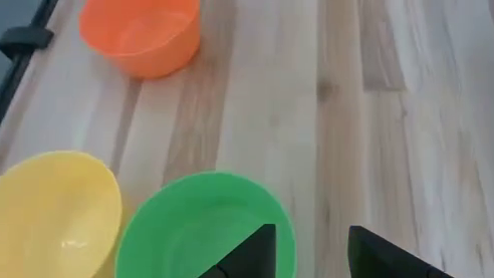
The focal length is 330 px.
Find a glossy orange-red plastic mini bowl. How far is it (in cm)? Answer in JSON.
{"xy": [143, 30], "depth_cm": 36.0}
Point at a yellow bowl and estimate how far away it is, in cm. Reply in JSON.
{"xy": [42, 228], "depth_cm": 27.6}
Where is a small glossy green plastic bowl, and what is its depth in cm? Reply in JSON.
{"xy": [201, 216], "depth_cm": 26.6}
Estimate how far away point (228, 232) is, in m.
0.260
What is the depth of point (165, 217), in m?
0.246
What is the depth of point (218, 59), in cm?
33.8
